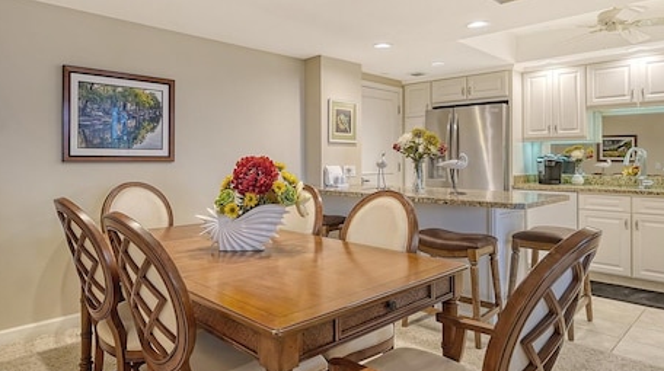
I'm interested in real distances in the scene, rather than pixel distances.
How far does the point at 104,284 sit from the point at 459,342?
134cm

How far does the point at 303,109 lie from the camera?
4471 millimetres

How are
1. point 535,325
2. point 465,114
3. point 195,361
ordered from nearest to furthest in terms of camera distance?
point 535,325 → point 195,361 → point 465,114

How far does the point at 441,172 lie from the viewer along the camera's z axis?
17.7ft

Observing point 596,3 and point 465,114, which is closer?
point 596,3

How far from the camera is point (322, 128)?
172 inches

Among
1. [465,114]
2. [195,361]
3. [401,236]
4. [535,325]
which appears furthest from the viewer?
[465,114]

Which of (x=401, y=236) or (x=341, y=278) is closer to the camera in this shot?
(x=341, y=278)

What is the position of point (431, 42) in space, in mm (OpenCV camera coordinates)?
(855, -1243, 3887)

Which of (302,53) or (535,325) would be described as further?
(302,53)

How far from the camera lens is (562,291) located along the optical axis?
117cm

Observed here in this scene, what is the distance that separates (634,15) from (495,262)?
220cm

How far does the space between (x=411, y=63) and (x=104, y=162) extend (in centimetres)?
320

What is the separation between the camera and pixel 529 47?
4688mm

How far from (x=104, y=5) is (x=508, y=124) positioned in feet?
13.3

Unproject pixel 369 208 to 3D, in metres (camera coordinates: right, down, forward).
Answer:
(0.18, 0.12, 2.30)

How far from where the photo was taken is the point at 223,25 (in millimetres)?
3275

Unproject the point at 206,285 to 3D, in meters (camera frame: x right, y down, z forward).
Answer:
(-0.41, 0.32, 1.42)

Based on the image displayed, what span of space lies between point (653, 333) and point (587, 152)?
7.75ft

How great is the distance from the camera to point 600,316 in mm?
3485

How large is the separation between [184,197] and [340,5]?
1.90m

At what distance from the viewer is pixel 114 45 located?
3.03 m

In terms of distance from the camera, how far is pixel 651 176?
4.65 m
